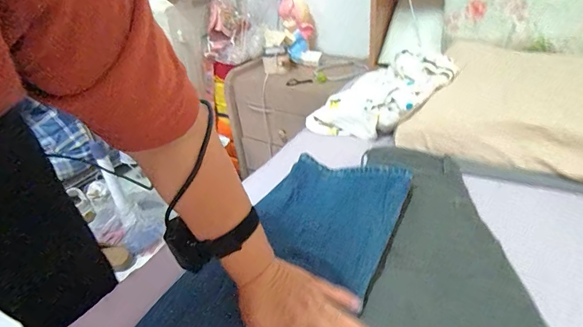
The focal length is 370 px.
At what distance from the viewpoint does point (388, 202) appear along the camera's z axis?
548mm

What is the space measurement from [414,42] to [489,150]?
1.506ft

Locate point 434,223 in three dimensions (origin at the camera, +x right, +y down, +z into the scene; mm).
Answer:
(205, 86, 531)

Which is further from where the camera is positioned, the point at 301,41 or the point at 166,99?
the point at 301,41

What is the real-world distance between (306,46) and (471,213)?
0.883 meters

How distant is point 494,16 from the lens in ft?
2.689

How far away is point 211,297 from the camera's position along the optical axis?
431mm

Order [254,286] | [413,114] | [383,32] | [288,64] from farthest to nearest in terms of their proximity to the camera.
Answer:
1. [288,64]
2. [383,32]
3. [413,114]
4. [254,286]

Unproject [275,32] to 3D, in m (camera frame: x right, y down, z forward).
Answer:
(-0.056, -0.458, 1.282)

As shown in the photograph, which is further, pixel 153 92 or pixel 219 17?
pixel 219 17

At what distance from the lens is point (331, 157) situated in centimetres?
80.8

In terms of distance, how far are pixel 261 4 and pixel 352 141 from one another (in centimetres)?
73.4

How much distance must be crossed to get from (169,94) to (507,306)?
41.6 cm

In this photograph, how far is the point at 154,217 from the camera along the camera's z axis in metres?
1.248

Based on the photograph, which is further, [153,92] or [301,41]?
[301,41]

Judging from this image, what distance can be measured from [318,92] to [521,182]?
24.50 inches

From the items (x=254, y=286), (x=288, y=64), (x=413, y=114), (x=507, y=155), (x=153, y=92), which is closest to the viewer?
(x=153, y=92)

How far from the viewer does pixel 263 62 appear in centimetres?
121.0

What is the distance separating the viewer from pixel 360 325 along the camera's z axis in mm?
407

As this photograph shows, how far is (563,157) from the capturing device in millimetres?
603

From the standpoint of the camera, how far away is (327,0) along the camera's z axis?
1211 millimetres

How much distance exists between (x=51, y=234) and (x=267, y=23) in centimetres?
97.3

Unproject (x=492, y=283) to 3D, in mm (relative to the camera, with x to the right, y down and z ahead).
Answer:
(240, 143, 442)
